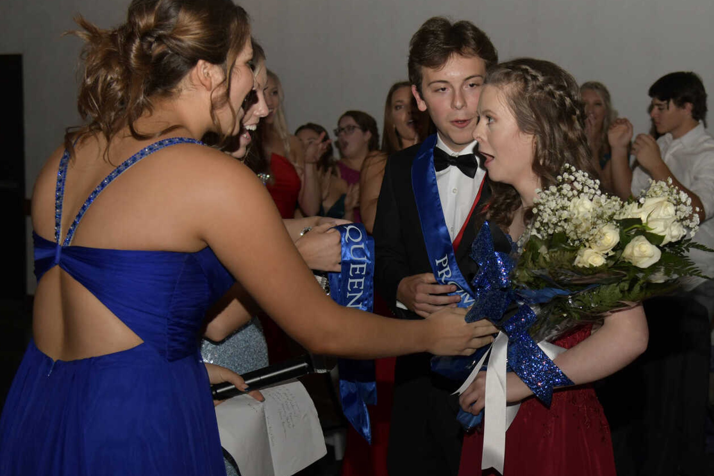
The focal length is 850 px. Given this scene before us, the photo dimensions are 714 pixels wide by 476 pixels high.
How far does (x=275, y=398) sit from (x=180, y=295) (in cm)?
56

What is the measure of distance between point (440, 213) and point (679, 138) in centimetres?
308

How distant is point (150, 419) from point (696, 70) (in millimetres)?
4929

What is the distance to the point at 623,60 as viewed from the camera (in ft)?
18.6

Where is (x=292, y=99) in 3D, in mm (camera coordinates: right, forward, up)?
(-530, 6987, 1135)

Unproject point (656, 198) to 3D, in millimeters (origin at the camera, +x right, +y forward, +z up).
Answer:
(553, 1574, 73)

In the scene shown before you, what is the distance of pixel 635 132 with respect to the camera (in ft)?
18.6

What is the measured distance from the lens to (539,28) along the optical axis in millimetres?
5893

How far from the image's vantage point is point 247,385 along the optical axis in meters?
1.93

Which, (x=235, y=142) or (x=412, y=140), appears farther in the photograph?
(x=412, y=140)

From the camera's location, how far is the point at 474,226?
2.35 m

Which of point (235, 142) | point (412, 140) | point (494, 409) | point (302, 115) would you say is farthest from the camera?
point (302, 115)

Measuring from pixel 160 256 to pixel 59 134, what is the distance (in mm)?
7165

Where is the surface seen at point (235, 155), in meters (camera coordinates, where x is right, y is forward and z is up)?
(-0.33, 2.29, 0.22)

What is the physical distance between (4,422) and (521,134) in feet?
4.13

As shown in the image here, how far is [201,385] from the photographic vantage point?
162cm

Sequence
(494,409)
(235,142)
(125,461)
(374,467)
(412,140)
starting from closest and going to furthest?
1. (125,461)
2. (494,409)
3. (235,142)
4. (374,467)
5. (412,140)

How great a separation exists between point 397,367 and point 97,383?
119 centimetres

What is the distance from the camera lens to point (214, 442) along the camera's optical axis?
1.63m

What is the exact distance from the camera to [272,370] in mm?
1938

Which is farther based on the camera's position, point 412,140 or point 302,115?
point 302,115

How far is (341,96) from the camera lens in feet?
22.2

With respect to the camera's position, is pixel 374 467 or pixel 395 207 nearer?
pixel 395 207
